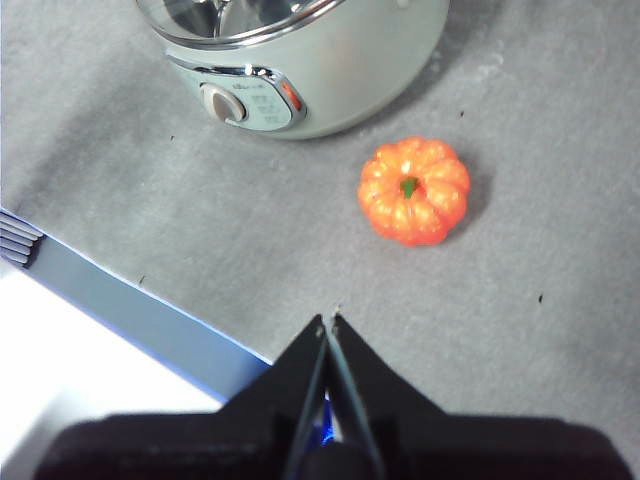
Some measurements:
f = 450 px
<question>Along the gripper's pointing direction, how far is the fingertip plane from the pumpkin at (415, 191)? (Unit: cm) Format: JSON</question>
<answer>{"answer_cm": 19.6}</answer>
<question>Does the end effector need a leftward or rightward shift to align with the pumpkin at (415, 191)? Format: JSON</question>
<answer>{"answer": "right"}</answer>
